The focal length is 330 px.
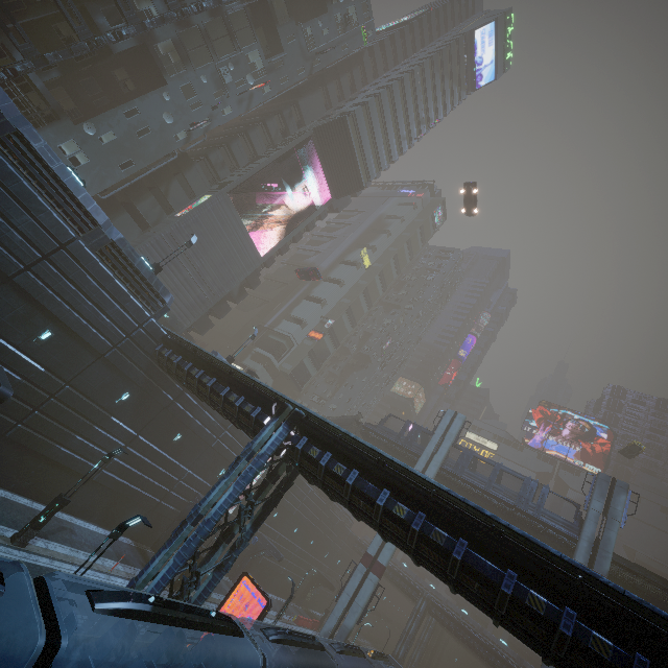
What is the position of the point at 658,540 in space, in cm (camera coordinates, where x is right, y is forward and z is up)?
(7168, 7388, -4559)

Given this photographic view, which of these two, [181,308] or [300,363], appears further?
[300,363]

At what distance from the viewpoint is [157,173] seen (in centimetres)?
3256

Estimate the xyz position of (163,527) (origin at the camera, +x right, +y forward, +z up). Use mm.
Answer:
(-13939, 27281, -15815)

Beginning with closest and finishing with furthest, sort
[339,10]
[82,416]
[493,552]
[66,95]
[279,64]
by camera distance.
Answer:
[493,552]
[82,416]
[66,95]
[279,64]
[339,10]

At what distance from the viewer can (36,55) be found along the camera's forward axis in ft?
73.0

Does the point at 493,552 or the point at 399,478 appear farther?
the point at 399,478

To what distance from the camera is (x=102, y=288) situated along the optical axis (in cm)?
1973

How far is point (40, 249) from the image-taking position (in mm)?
17078

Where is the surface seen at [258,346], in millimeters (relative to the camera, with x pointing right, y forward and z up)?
(-13927, 61469, -2209)

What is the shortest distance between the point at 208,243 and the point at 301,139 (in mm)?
17612

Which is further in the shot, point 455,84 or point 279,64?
point 455,84

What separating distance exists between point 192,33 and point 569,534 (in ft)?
181

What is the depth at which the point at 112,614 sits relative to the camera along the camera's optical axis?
7.17 meters

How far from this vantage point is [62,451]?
20188 millimetres

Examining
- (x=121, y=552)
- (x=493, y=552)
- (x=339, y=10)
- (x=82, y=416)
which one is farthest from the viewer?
(x=339, y=10)

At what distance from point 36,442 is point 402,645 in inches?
2139

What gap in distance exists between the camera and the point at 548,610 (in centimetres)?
836

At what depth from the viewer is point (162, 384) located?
78.1 ft

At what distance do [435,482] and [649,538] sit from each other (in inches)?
3989

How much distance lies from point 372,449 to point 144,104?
1358 inches

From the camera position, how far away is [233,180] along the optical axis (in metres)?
36.0

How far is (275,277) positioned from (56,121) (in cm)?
5122
